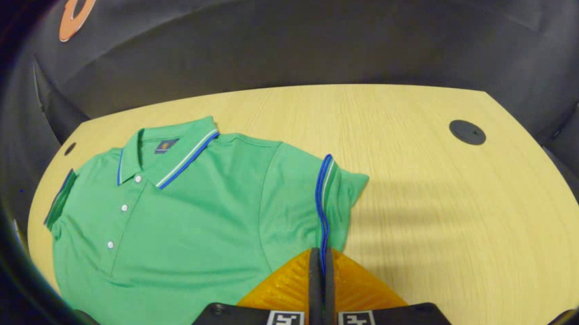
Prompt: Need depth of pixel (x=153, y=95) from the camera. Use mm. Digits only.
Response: 402

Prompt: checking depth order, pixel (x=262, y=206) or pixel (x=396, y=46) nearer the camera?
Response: pixel (x=262, y=206)

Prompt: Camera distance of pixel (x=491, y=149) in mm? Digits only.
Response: 182

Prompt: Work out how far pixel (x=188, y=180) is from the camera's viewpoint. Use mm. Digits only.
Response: 221

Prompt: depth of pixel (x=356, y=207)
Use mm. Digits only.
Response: 168

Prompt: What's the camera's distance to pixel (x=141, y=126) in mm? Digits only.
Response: 351

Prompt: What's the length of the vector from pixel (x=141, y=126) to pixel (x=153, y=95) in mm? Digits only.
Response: 104

